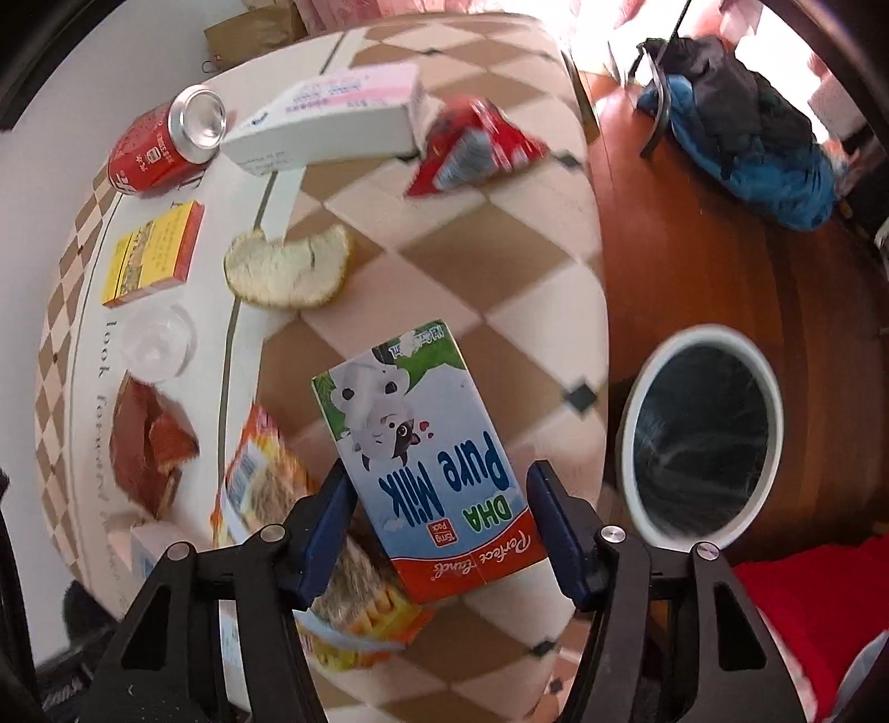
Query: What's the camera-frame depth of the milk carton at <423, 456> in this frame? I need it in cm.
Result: I'd estimate 10.4 cm.
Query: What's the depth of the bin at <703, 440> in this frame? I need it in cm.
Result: I'd estimate 40.7 cm.
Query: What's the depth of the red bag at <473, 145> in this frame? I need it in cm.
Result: I'd estimate 11.2 cm.
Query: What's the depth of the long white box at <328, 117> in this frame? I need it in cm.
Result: I'd estimate 12.3 cm.
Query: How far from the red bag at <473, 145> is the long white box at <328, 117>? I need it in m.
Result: Just about 0.075 m.
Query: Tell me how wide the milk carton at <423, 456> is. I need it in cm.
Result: roughly 4.8 cm
